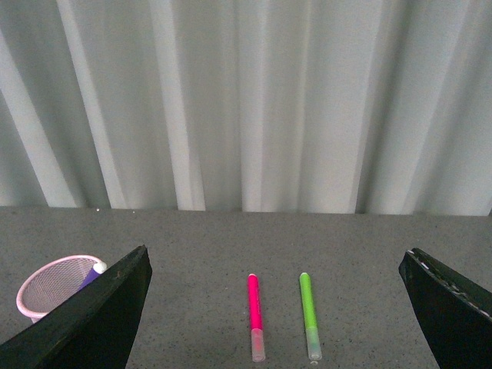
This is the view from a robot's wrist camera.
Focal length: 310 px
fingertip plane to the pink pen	0.246m
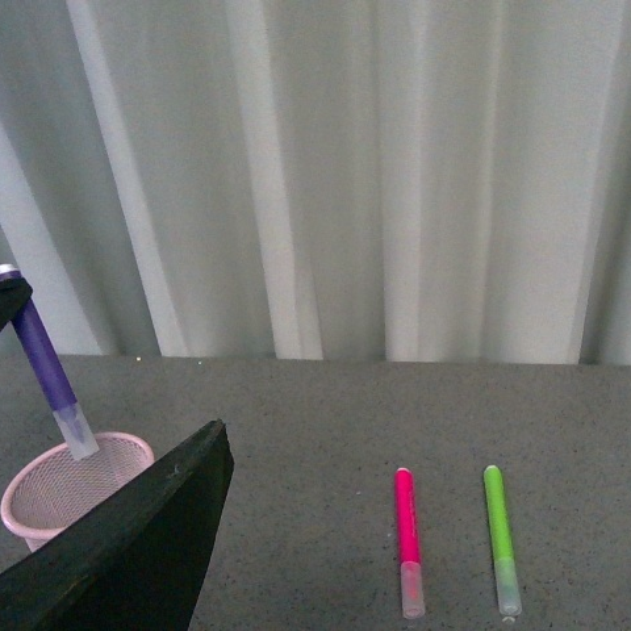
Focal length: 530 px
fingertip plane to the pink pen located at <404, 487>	0.250m
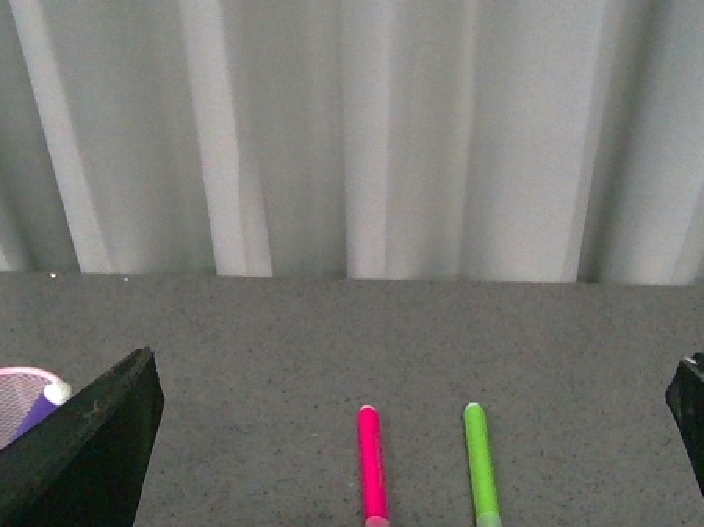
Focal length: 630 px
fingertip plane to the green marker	0.256m
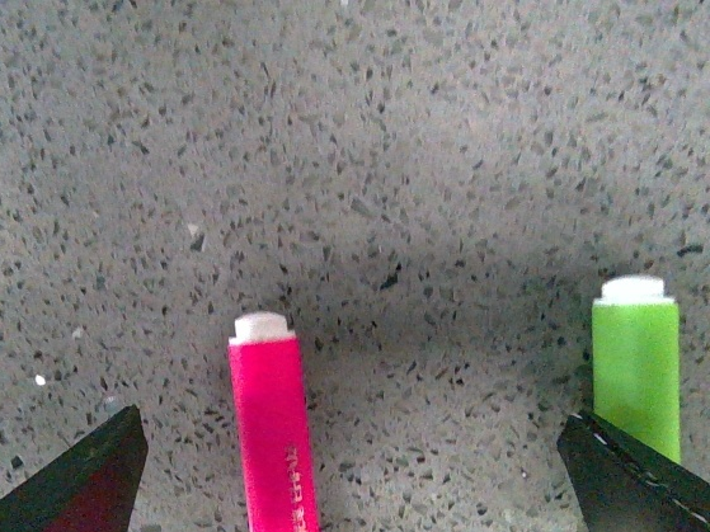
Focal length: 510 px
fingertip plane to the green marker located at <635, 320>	0.012m
